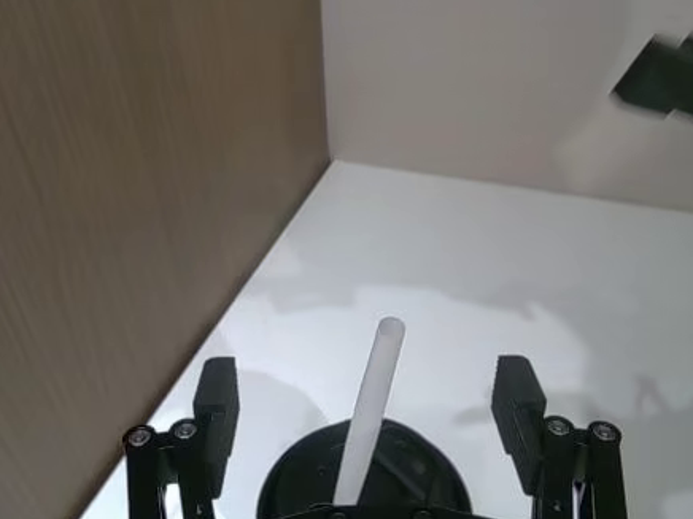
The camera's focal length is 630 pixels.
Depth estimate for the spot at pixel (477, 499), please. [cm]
about 36.4 centimeters

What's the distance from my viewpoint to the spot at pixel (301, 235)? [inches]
about 22.8 inches

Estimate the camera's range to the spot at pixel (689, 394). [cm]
about 42.6 centimeters

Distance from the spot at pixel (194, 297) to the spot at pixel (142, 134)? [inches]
about 5.5 inches

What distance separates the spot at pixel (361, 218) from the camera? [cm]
about 60.2 centimeters

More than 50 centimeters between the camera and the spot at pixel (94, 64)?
no

